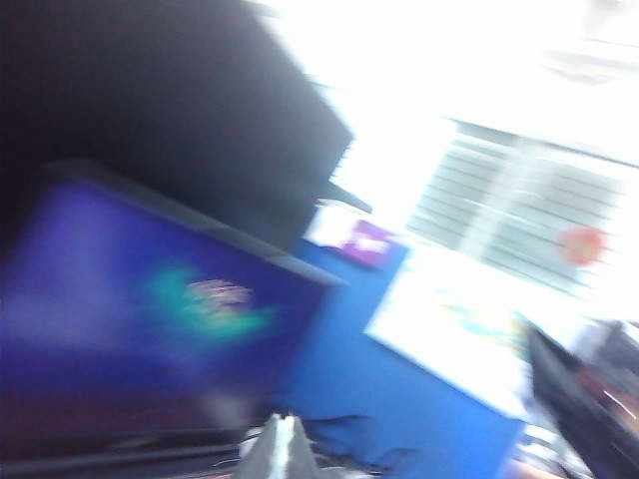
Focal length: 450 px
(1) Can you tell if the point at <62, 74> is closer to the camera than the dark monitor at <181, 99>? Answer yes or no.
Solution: Yes
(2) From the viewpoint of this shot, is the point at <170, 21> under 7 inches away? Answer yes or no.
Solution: No
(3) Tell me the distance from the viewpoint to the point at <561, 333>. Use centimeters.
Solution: Its depth is about 73.9 centimeters.
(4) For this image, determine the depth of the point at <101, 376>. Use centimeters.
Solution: About 39.8 centimeters.
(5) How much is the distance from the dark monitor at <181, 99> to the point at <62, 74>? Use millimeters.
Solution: Approximately 121 millimeters.
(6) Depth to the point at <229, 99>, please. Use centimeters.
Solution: About 53.6 centimeters.
